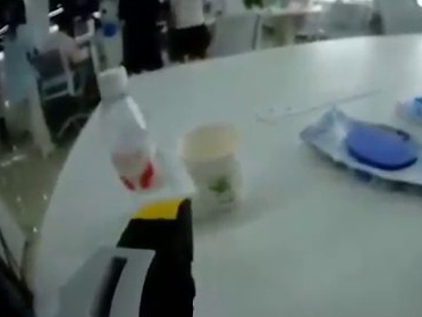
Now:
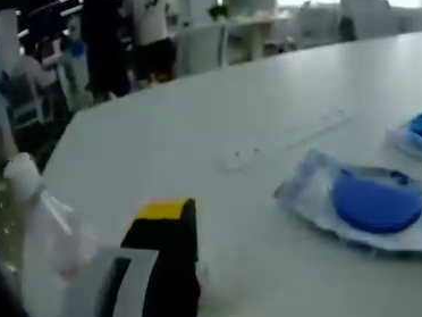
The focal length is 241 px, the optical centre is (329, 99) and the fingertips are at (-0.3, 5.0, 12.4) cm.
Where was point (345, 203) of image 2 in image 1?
[355, 146]
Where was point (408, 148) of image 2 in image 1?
[414, 116]
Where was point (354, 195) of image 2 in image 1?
[363, 142]
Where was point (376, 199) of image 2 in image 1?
[381, 146]
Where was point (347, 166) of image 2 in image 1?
[360, 122]
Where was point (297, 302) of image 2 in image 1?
[309, 209]
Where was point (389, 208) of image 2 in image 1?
[391, 153]
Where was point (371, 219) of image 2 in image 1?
[375, 158]
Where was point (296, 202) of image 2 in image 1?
[316, 140]
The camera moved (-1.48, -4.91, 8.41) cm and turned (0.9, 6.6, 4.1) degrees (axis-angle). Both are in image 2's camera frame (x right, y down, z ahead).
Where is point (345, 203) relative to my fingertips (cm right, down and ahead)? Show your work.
In image 1: (355, 146)
Lens distortion: too large to triangulate
Estimated depth ≈ 25.2 cm
Right of the camera ≈ 1.8 cm
Down from the camera ≈ 11.7 cm
Offset = (right, down, depth) − fingertips = (1.8, 11.7, 25.2) − (-0.3, 5.0, 12.4) = (2.1, 6.7, 12.8) cm
If I closed now, would that point be between the fingertips? no
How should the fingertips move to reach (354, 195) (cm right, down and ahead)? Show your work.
In image 1: (363, 142)
Lens distortion: too large to triangulate
Estimated depth ≈ 26.4 cm
Right of the camera ≈ 3.0 cm
Down from the camera ≈ 11.3 cm
Offset = (right, down, depth) − fingertips = (3.0, 11.3, 26.4) − (-0.3, 5.0, 12.4) = (3.3, 6.3, 14.0) cm
If I closed now, would that point be between the fingertips? no
